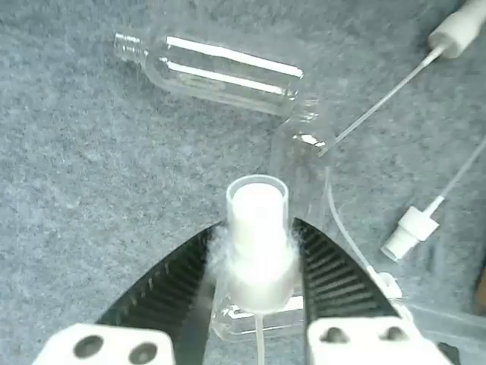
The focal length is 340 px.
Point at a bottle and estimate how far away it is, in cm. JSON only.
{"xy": [203, 68], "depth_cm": 22.7}
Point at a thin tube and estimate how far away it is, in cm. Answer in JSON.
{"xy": [259, 332], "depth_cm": 28.4}
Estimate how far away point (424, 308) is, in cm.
29.1
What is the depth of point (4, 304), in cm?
25.8
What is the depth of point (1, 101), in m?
0.224
